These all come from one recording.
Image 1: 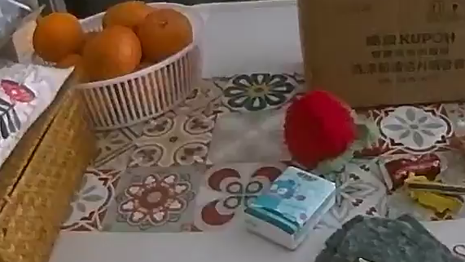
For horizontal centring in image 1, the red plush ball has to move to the left.
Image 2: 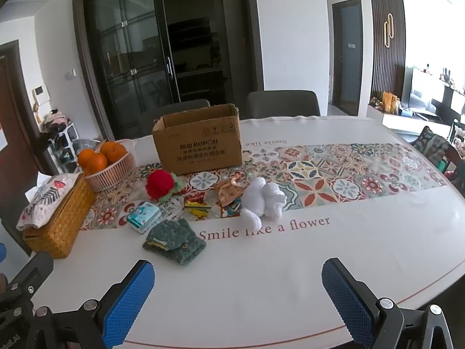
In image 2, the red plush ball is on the left.
